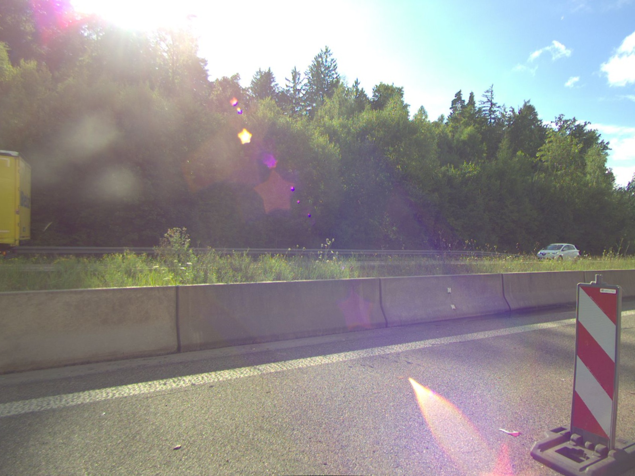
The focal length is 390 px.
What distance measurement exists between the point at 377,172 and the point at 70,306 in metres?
30.0

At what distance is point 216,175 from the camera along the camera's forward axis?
89.3ft

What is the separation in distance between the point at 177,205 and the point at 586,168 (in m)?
52.7

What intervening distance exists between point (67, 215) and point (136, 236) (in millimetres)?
11600

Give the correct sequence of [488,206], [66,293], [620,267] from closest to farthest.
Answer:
[66,293]
[620,267]
[488,206]

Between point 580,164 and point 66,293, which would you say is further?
point 580,164

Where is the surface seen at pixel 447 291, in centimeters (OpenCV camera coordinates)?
(266, 105, 793)

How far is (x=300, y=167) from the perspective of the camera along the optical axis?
97.7ft

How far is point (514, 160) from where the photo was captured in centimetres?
5000

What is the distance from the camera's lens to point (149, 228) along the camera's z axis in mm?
24306

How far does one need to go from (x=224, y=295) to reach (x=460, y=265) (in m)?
6.12

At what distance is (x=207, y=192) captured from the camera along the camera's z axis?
2743cm

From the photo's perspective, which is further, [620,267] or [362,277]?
[620,267]

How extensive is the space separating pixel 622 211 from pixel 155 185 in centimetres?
6242

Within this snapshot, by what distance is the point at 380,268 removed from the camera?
8461mm

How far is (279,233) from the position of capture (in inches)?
1174

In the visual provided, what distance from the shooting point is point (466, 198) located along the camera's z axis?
42229mm

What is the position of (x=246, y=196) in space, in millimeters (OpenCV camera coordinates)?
(-5097, -2855, 28242)

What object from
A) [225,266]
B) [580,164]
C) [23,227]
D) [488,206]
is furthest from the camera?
[580,164]

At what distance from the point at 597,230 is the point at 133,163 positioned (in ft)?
188

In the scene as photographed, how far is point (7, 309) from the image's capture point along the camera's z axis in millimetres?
4513

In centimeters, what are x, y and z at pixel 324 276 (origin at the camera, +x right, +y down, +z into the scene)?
(12, 66, 687)

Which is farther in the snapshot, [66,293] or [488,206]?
[488,206]
